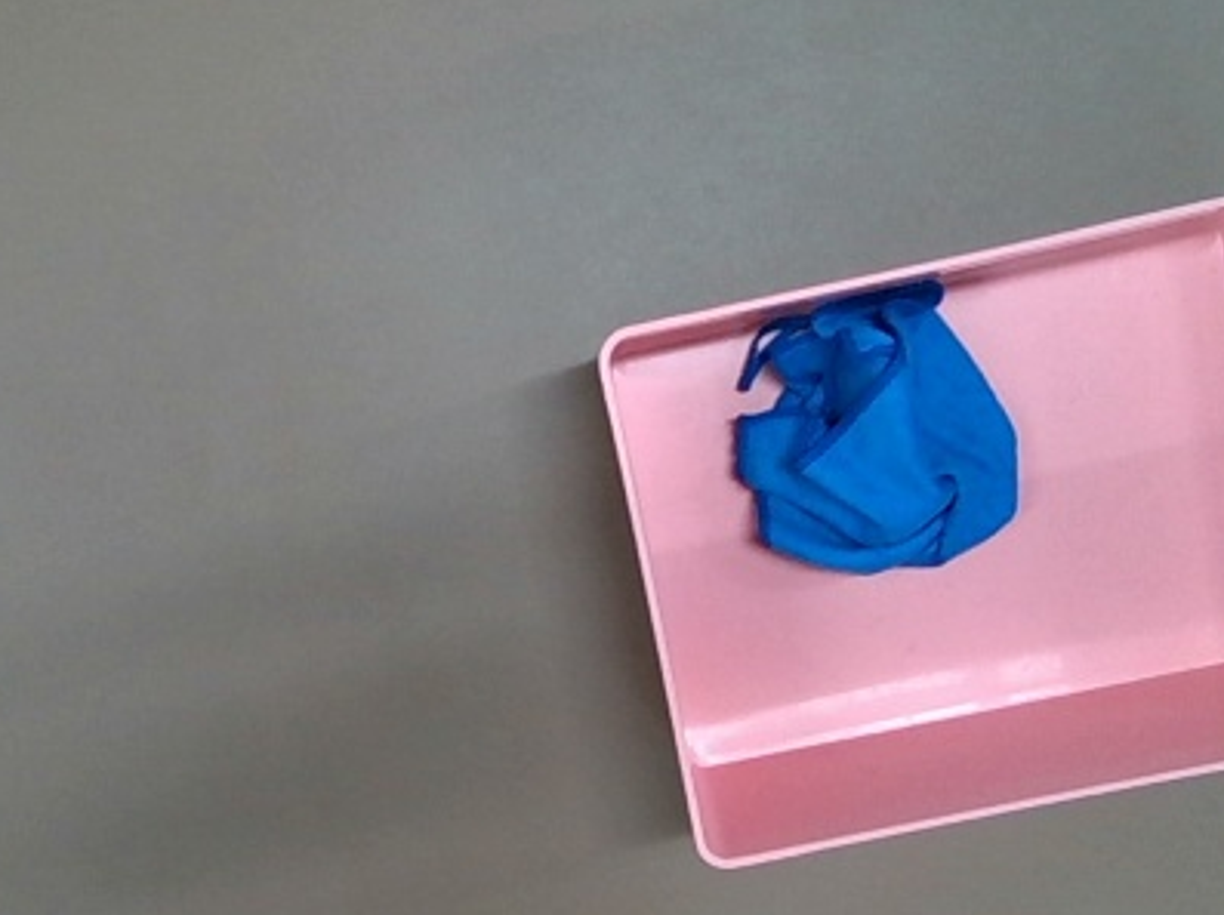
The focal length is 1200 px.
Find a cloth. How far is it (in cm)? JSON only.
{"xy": [880, 466], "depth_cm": 54.6}
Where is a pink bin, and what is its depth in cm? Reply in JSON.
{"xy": [1200, 589], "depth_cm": 60.2}
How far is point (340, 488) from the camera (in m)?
0.61
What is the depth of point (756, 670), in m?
0.62
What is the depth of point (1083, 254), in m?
0.57
